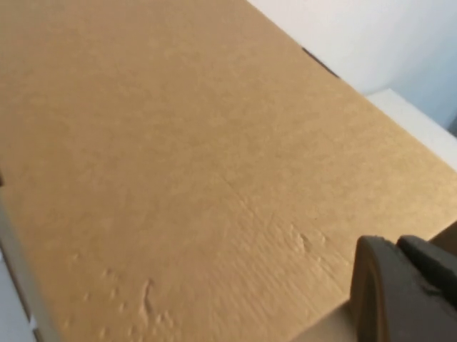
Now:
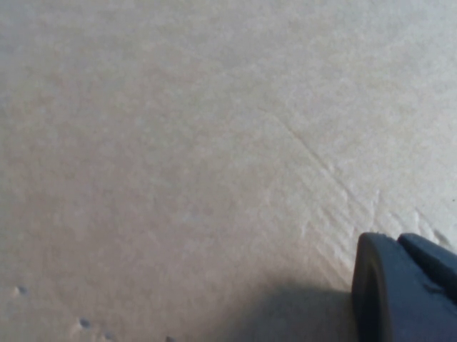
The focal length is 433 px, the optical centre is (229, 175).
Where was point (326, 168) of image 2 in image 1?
[243, 201]
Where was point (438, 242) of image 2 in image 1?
[303, 240]
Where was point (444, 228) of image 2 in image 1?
[307, 233]
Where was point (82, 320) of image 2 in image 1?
[108, 269]
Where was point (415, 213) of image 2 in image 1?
[291, 225]
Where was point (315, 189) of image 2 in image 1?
[234, 212]
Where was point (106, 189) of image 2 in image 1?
[122, 210]
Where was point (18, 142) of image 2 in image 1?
[77, 186]
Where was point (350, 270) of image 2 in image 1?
[249, 252]
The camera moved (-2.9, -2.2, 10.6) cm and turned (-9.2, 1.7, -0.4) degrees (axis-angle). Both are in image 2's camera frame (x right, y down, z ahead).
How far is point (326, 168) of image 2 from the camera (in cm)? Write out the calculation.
Match in image 1: (243, 201)
Lens distortion: small
With the camera's turn undone = (243, 201) rotated by (9.2, -1.7, 0.4) degrees = (230, 131)
Shift in x = 230 − 326 = -96 px
Pixels from centre = 230 − 229 = 1 px
Depth = (focal length × move right − pixels from centre × move ahead) ÷ shift = (433 × (-2.9) − 1 × 10.6) ÷ (-96) = (-1255.7 − 10.6) ÷ (-96) = -1266.3 ÷ (-96) = 13.2 cm
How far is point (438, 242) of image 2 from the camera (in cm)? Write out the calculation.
Match in image 1: (303, 240)
Lens distortion: small
With the camera's turn undone = (303, 240) rotated by (9.2, -1.7, 0.4) degrees = (289, 170)
Shift in x = 289 − 438 = -149 px
Pixels from centre = 289 − 229 = 60 px
Depth = (focal length × move right − pixels from centre × move ahead) ÷ shift = (433 × (-2.9) − 60 × 10.6) ÷ (-149) = (-1255.7 − 636) ÷ (-149) = -1891.7 ÷ (-149) = 12.7 cm
